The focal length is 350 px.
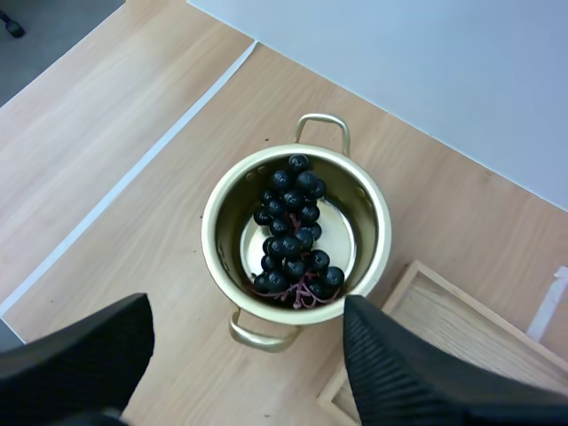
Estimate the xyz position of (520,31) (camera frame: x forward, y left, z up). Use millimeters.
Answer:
(258, -176, 139)

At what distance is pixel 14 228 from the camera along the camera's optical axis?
39.6 centimetres

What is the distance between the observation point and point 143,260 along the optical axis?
14.75 inches

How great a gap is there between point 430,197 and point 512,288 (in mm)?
121

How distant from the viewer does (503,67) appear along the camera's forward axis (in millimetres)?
287

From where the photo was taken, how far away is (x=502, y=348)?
31.7 centimetres

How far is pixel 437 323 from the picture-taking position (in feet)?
1.076

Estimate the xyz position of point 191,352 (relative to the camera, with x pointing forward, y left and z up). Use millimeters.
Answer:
(339, 94, -135)

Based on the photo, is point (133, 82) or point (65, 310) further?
point (133, 82)

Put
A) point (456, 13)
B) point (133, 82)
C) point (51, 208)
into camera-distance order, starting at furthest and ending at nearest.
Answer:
point (133, 82)
point (51, 208)
point (456, 13)

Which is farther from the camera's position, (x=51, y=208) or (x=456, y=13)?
(x=51, y=208)

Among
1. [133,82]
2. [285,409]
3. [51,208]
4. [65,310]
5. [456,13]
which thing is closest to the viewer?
[456,13]

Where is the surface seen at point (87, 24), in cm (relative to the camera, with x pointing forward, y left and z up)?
(147.4, 85.9, 82.6)

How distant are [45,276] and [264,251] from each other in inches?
9.64

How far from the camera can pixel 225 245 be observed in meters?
0.335

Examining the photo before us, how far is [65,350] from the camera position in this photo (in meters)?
0.073

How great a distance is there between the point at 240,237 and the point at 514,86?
287mm

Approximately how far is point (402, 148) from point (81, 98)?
1.381ft

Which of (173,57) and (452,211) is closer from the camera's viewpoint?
(452,211)

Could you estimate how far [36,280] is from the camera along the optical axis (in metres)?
0.373

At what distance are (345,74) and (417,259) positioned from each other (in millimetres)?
235

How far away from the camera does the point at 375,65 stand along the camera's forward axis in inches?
14.83

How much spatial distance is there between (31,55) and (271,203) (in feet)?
5.434
